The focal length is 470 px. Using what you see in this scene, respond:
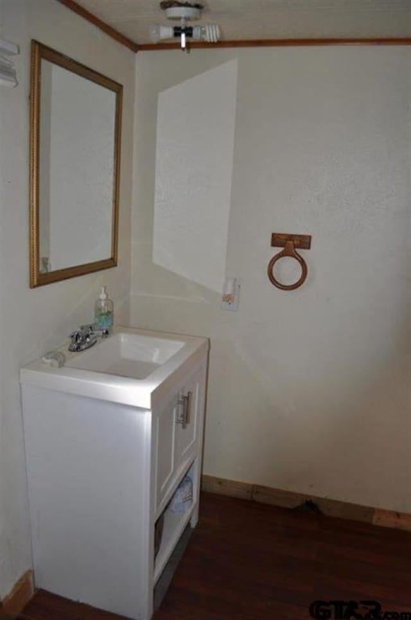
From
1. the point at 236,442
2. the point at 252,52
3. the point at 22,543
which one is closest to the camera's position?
the point at 22,543

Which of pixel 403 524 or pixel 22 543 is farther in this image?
pixel 403 524

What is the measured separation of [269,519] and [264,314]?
0.98 meters

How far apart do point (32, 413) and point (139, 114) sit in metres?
1.41

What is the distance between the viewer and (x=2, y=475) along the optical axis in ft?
5.08

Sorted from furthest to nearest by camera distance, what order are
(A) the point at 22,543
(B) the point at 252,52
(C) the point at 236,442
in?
(C) the point at 236,442
(B) the point at 252,52
(A) the point at 22,543

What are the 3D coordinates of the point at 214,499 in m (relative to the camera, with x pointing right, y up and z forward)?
(0.04, -0.96, 2.40)

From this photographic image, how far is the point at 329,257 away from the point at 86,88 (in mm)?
1200

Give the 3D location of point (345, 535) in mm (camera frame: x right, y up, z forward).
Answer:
(644, -1040, 2186)

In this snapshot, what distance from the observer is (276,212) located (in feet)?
6.91

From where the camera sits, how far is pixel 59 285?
5.73 ft

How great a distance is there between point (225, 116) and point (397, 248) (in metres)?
0.94

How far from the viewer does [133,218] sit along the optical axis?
228 cm

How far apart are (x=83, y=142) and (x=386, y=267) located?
1341 millimetres

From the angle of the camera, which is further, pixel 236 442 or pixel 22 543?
pixel 236 442

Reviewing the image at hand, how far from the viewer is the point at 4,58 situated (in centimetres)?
132

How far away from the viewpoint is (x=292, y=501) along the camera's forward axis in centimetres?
234

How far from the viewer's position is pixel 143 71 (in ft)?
7.04

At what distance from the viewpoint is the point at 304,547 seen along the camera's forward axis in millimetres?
2094

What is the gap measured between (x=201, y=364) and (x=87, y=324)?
1.65 feet

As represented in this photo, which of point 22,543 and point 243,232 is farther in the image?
point 243,232

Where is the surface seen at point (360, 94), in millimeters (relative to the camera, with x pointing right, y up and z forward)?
(633, 879, 1936)

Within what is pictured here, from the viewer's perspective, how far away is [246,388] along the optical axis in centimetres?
230
